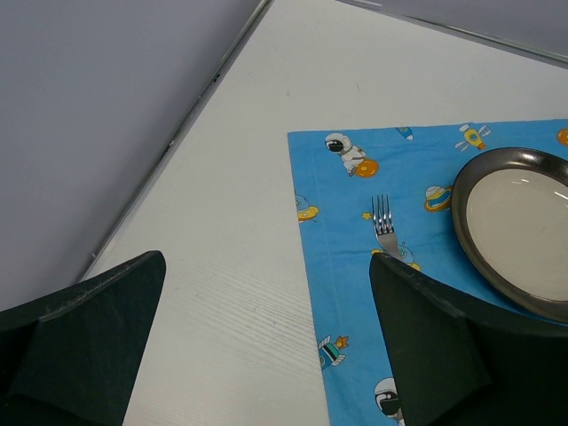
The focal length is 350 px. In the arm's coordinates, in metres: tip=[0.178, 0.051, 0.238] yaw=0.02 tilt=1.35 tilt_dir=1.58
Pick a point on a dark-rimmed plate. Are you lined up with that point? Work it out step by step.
Dark-rimmed plate: pixel (495, 160)
Going straight down, the gripper lands at: (263, 336)
Gap right in the image ≈ 0.291 m
Gap up in the image ≈ 0.216 m
Image right, in the arm's axes = (cos(yaw), sin(yaw)) = (cos(0.02), sin(0.02)) = (1.000, 0.020)
Image up, in the arm's axes = (-sin(yaw), cos(yaw)) = (-0.020, 1.000)
Move = gap right × image right + gap up × image up = 0.291 × (1.000, 0.020) + 0.216 × (-0.020, 1.000) = (0.287, 0.222) m
New position = tip + move = (0.178, 0.051) + (0.287, 0.222) = (0.465, 0.273) m
Length of the move = √(0.287² + 0.222²) = 0.363 m
Lined up (within 0.02 m)? 0.363 ≥ 0.02, so no
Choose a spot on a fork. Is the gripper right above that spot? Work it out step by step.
Fork: pixel (385, 234)
Going straight down, the gripper lands at: (263, 336)
Gap right in the image ≈ 0.141 m
Gap up in the image ≈ 0.117 m
Image right, in the arm's axes = (cos(yaw), sin(yaw)) = (cos(0.02), sin(0.02)) = (1.000, 0.020)
Image up, in the arm's axes = (-sin(yaw), cos(yaw)) = (-0.020, 1.000)
Move = gap right × image right + gap up × image up = 0.141 × (1.000, 0.020) + 0.117 × (-0.020, 1.000) = (0.139, 0.120) m
New position = tip + move = (0.178, 0.051) + (0.139, 0.120) = (0.317, 0.171) m
Length of the move = √(0.139² + 0.120²) = 0.184 m
Lined up (within 0.02 m)? 0.184 ≥ 0.02, so no
